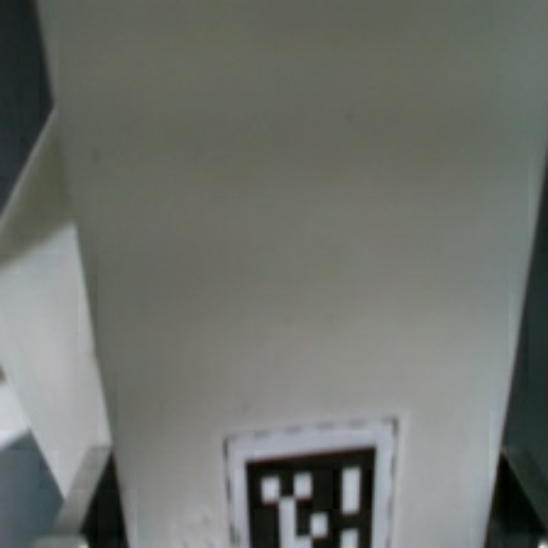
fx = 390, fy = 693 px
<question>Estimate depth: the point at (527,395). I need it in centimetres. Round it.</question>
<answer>33</answer>
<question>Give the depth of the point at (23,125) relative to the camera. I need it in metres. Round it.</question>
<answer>0.20</answer>
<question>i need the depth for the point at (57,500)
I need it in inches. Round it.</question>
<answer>10</answer>
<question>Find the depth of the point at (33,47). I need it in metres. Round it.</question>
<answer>0.19</answer>
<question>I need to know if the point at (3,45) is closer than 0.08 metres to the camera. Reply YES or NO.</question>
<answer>NO.</answer>
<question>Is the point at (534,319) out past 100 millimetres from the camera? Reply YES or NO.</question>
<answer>YES.</answer>
